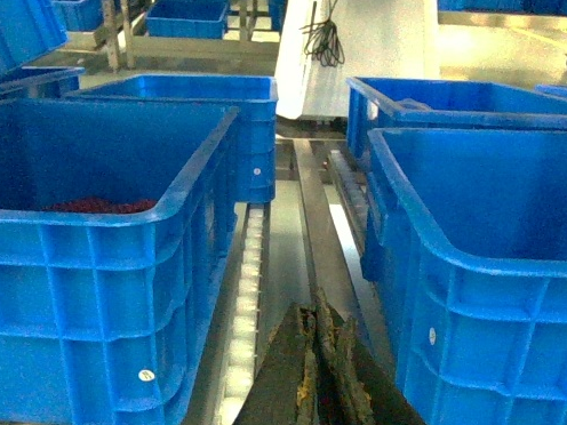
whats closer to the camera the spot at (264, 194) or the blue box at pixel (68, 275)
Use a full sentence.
Of the spot at (264, 194) and the blue box at pixel (68, 275), the lower depth value goes to the blue box at pixel (68, 275).
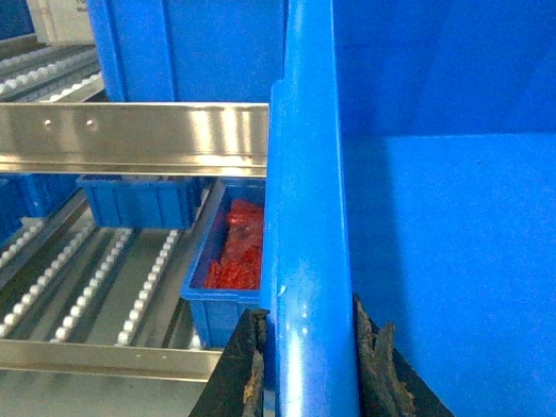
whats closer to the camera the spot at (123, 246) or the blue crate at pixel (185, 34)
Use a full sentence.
Of the spot at (123, 246) and the blue crate at pixel (185, 34), the lower depth value goes to the blue crate at pixel (185, 34).
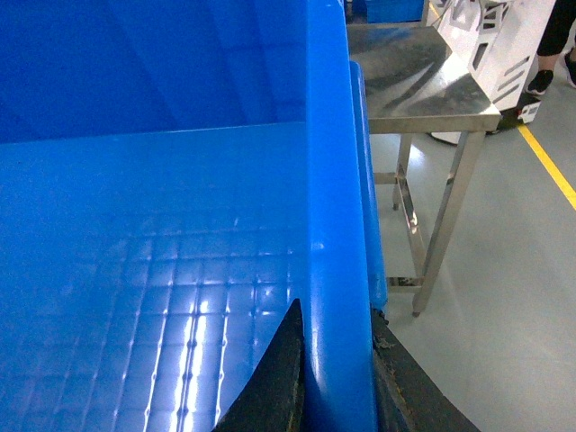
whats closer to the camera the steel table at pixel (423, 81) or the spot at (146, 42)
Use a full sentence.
Of the steel table at pixel (423, 81) and the spot at (146, 42), the lower depth value goes to the spot at (146, 42).
